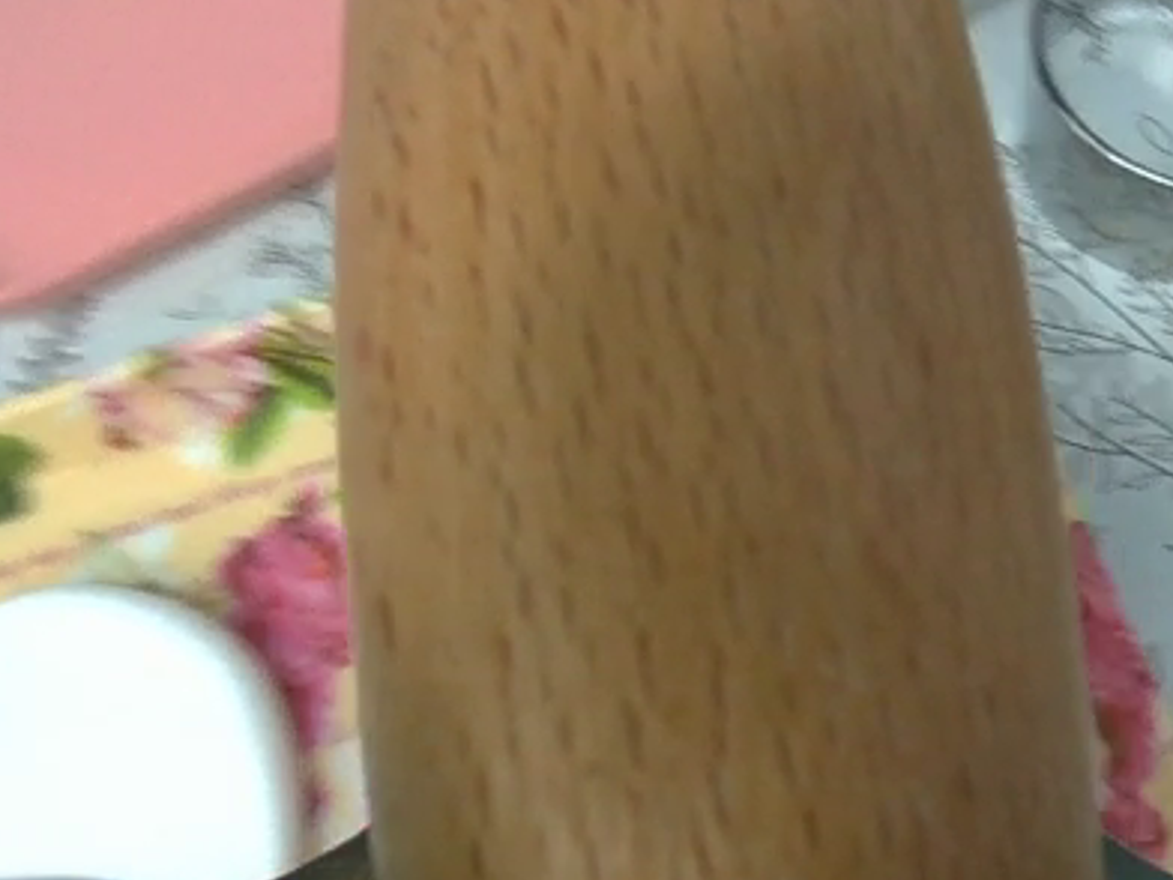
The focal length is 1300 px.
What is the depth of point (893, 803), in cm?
6.3
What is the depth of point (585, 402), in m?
0.067
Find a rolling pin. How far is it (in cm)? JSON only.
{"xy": [704, 369], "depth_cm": 6.7}
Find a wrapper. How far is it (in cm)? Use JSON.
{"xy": [34, 740], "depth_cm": 23.1}
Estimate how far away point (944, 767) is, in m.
0.065
